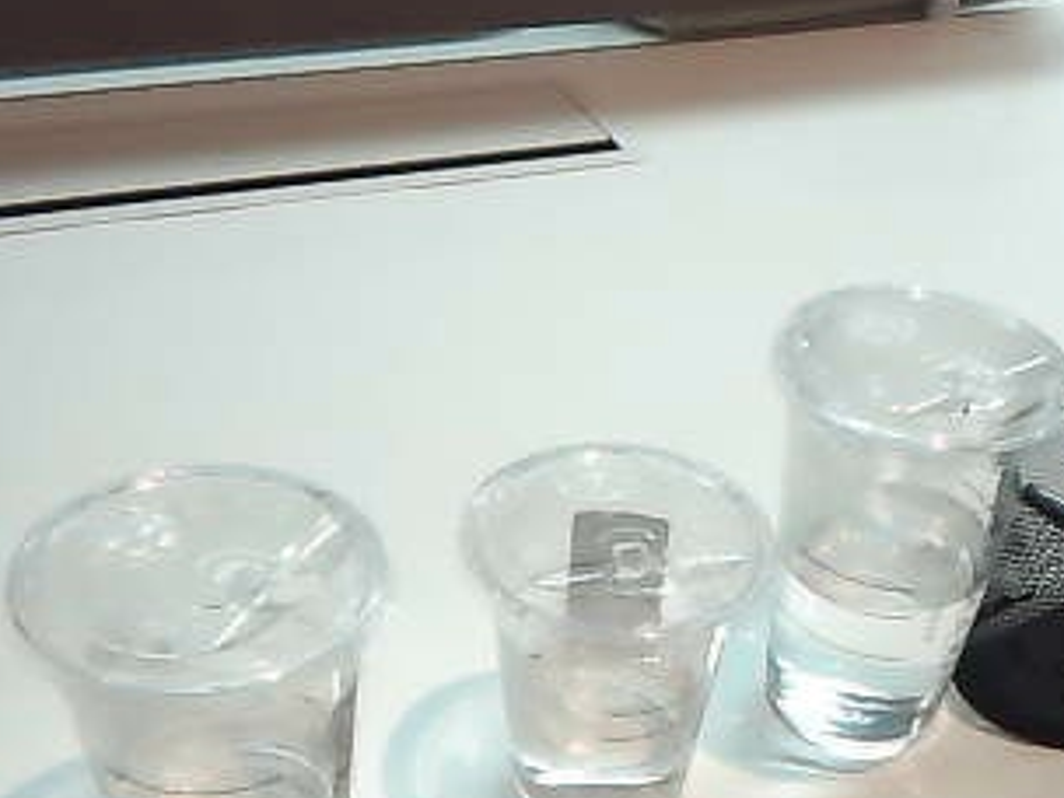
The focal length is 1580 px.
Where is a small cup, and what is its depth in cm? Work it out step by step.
Pixel: (197, 607)
Opposite edges: (88, 757), (361, 639)
Apparent size = sqrt((361 - 88)^2 + (757 - 639)^2) = 297 px
Actual size: about 8.1 cm
Depth = focal length * actual size / apparent size = 1580 * 8.1 / 297 = 43.1 cm
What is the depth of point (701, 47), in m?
1.06
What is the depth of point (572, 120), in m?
0.95
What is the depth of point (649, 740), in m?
0.49
